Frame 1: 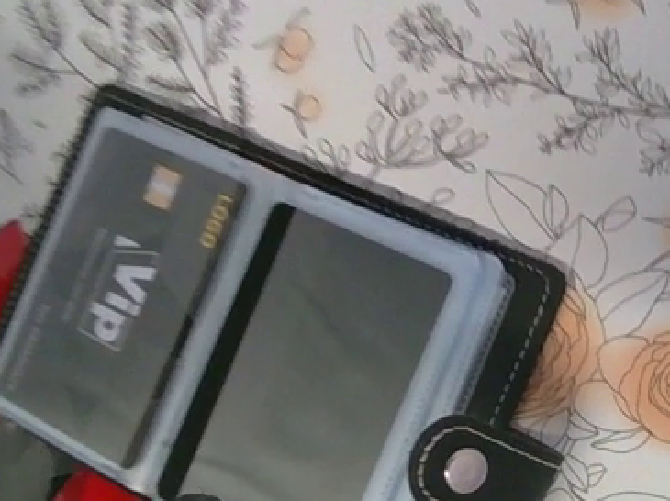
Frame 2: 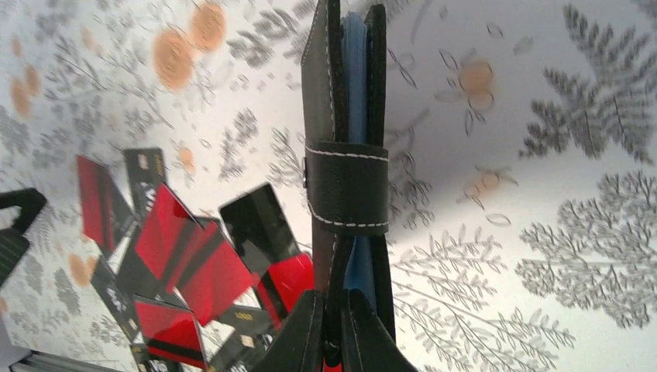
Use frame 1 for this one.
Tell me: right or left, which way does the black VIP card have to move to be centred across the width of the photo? right
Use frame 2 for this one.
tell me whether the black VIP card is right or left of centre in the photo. left
